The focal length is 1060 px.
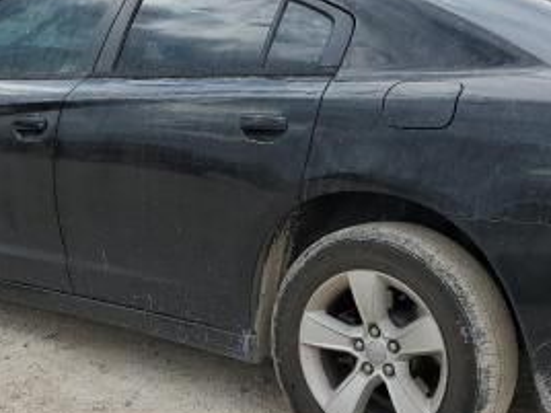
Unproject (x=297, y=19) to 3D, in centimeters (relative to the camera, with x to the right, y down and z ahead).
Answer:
(7, -57, 325)

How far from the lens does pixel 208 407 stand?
3.55m

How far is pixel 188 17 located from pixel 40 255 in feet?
3.29

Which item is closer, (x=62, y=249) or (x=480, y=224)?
(x=480, y=224)

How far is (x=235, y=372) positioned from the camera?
12.6ft

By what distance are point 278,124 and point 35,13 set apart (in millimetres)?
1319

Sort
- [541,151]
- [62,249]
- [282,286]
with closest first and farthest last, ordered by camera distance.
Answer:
[541,151] → [282,286] → [62,249]

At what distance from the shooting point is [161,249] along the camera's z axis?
3.42 metres

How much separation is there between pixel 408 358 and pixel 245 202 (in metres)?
0.69

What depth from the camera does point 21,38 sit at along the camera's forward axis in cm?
394

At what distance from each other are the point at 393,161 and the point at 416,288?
35 cm

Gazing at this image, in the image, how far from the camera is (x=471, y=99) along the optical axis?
2.80 metres

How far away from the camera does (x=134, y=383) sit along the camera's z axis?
374 cm

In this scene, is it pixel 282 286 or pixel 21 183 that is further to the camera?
pixel 21 183

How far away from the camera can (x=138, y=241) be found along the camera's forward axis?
3.47m

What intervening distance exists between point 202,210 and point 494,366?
1.05m

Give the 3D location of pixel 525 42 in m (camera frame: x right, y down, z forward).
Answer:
(0.72, -0.48, 3.06)

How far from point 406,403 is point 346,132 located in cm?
77

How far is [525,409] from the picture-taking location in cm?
356

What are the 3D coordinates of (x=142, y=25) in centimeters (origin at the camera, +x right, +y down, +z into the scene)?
(-45, -61, 360)

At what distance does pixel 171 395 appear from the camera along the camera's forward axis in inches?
143

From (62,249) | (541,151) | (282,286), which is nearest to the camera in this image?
(541,151)
